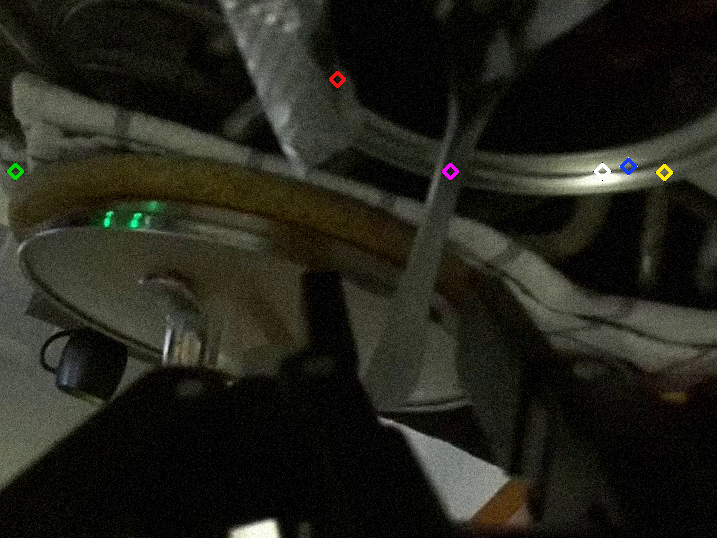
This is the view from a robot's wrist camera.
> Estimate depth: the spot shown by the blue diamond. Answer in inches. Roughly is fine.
6 in.
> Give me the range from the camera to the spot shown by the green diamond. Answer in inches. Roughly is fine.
11 in.
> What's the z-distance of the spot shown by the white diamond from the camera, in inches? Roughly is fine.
6 in.
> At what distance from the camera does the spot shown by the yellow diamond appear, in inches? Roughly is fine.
6 in.
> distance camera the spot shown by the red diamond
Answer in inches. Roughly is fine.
6 in.
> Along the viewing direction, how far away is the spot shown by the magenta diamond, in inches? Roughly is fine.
6 in.
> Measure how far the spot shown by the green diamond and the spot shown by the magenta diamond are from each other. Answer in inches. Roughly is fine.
7 in.
